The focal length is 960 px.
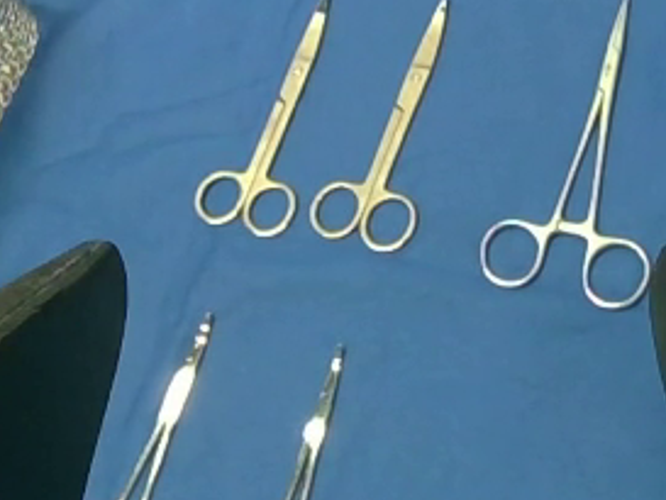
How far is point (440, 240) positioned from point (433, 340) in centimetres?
4.5

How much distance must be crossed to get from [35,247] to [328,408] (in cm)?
17.9

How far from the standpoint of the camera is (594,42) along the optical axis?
0.44 m

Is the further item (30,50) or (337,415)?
(30,50)

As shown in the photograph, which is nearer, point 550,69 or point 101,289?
point 101,289

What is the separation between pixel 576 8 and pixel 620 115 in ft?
0.21

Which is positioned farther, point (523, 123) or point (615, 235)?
point (523, 123)

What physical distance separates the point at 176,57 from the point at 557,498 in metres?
0.29

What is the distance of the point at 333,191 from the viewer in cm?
45.5

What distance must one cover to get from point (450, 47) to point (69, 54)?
0.22m

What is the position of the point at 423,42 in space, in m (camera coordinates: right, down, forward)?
(0.045, -0.103, 0.469)

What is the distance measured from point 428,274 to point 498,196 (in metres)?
0.05

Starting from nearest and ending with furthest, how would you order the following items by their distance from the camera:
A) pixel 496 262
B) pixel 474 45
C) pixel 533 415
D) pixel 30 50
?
1. pixel 533 415
2. pixel 496 262
3. pixel 474 45
4. pixel 30 50

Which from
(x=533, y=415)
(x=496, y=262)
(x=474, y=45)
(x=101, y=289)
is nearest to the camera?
(x=101, y=289)

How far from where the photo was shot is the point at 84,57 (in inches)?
20.97

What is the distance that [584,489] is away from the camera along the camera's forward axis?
14.74 inches

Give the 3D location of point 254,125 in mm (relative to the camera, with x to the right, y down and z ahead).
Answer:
(-39, -63, 482)

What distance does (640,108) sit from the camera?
42.3 cm

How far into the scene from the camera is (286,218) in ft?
1.49

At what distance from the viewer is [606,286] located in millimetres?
400

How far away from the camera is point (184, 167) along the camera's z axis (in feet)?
1.59

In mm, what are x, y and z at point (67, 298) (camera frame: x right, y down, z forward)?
(-34, 6, 128)

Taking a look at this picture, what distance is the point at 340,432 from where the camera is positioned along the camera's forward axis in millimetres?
412
